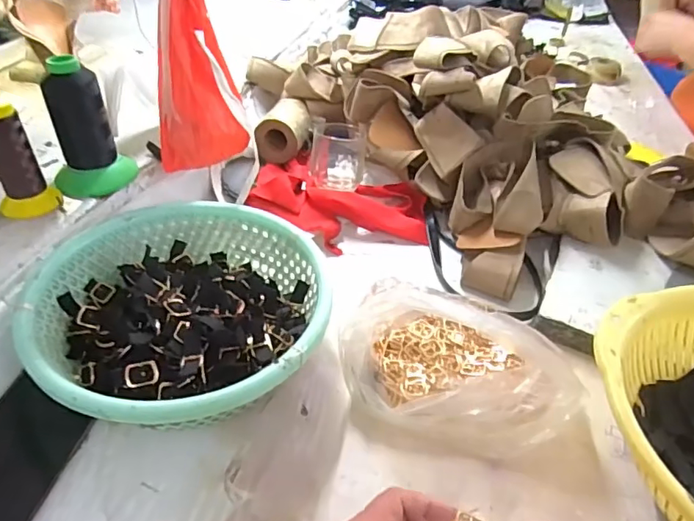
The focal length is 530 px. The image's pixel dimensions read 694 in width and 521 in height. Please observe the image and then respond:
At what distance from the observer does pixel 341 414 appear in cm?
50.5

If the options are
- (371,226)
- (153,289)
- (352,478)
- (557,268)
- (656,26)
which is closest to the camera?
(352,478)

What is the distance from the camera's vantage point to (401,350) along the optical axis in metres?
0.548

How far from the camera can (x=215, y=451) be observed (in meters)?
0.468

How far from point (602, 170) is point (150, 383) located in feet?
1.895

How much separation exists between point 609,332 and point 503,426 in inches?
4.88

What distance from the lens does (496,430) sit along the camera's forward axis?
48.2 cm

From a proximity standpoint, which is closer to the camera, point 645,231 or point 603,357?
point 603,357

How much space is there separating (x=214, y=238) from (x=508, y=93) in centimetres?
41.5

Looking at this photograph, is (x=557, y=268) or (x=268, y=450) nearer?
(x=268, y=450)

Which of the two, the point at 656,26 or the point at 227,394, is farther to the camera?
the point at 656,26

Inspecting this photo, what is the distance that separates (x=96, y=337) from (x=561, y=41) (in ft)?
4.354

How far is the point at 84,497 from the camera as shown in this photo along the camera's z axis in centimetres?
43.4

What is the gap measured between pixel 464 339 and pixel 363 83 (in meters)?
0.386

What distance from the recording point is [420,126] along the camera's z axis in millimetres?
730

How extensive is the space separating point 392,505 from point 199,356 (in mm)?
202

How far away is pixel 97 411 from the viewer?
38.7 centimetres

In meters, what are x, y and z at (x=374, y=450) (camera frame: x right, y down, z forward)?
(0.025, 0.169, 0.478)

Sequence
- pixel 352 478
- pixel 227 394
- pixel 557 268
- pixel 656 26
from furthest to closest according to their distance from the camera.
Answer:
pixel 656 26 > pixel 557 268 > pixel 352 478 > pixel 227 394

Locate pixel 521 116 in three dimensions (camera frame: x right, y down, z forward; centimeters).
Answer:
(22.3, -18.4, 68.1)

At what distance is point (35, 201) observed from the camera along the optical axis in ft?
1.893

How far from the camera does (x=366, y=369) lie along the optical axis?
50.0 cm

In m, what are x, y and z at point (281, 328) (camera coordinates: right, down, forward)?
(-0.062, 0.064, 0.506)
